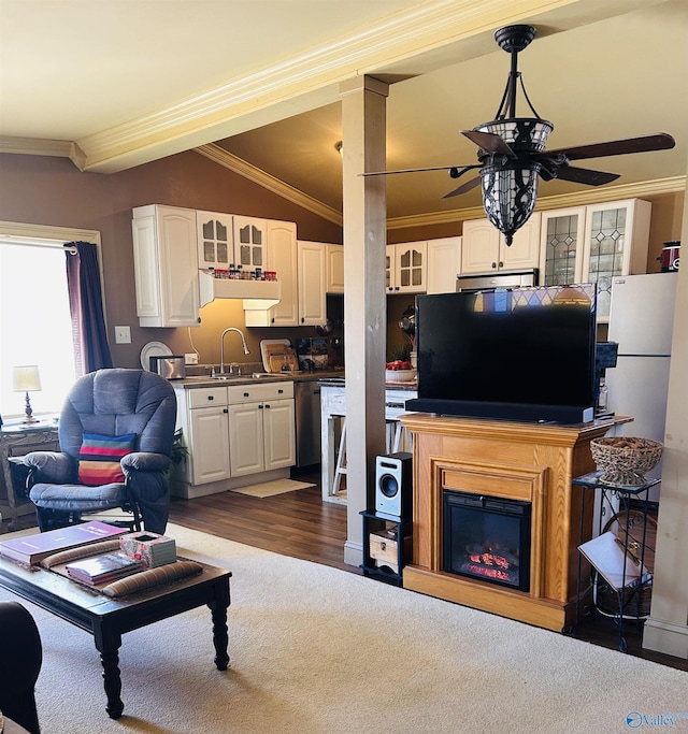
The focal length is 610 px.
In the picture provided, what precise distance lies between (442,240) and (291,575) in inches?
152

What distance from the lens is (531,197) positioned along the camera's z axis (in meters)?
2.49

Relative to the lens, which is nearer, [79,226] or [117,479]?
[117,479]

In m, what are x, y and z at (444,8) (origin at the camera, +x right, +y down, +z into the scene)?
(0.45, -1.62, 2.76)

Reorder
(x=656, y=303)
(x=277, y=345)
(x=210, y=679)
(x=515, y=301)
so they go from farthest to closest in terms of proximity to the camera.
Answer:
(x=277, y=345), (x=656, y=303), (x=515, y=301), (x=210, y=679)

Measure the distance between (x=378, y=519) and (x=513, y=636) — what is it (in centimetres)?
96

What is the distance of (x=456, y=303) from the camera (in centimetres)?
305

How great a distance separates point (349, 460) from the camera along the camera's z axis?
3500 mm

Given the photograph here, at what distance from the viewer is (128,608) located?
2074mm

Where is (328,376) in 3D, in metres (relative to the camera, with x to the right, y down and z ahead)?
(-0.14, 0.09, 5.64)

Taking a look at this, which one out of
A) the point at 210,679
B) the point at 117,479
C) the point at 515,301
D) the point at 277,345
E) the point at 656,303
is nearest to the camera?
the point at 210,679

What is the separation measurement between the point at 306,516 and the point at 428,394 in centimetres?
166

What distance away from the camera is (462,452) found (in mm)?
2977

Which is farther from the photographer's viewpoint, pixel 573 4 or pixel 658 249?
pixel 658 249

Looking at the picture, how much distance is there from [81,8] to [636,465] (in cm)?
308

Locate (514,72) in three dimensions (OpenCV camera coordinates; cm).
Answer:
(76, -131, 273)

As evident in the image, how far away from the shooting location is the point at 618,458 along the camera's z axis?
243cm

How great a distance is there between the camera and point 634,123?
13.9 ft

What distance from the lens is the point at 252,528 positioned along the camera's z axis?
413 cm

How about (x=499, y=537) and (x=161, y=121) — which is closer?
(x=499, y=537)

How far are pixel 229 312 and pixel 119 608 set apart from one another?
3981 millimetres

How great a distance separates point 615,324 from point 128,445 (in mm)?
3546

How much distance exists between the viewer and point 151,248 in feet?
16.4
